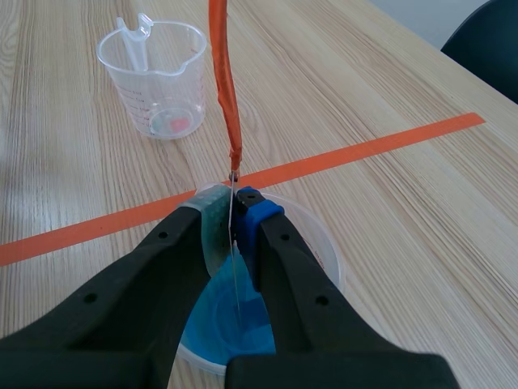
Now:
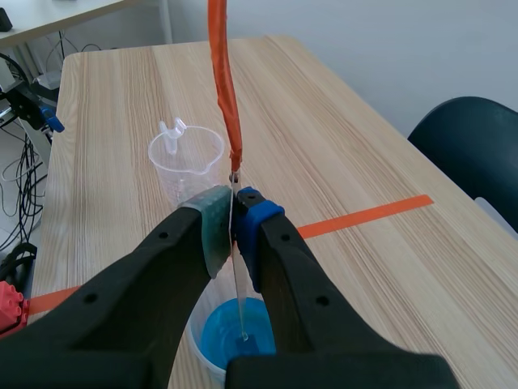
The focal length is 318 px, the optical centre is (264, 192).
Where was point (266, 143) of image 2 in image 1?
[264, 60]
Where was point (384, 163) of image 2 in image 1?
[415, 78]
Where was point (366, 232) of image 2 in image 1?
[402, 159]
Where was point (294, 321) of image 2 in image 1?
on the gripper
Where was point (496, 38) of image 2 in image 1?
out of view
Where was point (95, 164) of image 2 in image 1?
[41, 90]
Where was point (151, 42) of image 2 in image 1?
out of view
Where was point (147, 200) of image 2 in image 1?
[109, 130]
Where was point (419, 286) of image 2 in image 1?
[482, 224]
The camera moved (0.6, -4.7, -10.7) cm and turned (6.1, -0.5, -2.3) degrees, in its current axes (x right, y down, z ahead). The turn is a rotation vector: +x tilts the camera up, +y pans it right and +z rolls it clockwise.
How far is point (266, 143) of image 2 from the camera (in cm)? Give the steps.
Match in image 1: (264, 60)
Lens distortion: small
Without the rotation = (264, 60) rotated by (-6.1, 0.5, 2.3) degrees = (271, 98)
Shift in y = 98 - 143 = -45 px
Pixels from centre = 98 - 192 = -94 px
Depth = (focal length × move down - pixels from centre × move ahead) / shift = (318 × (-4.7) - (-94) × (-10.7)) / (-45) = (-1494.6 - 1005.8) / (-45) = -2500.4 / (-45) = 55.6 cm
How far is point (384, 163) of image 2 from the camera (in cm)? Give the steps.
Match in image 1: (415, 78)
Lens distortion: small
Without the rotation = (415, 78) rotated by (-6.1, 0.5, 2.3) degrees = (417, 120)
Shift in y = 120 - 163 = -43 px
Pixels from centre = 120 - 192 = -72 px
Depth = (focal length × move down - pixels from centre × move ahead) / shift = (318 × (-4.7) - (-72) × (-10.7)) / (-43) = (-1494.6 - 770.4) / (-43) = -2265 / (-43) = 52.7 cm
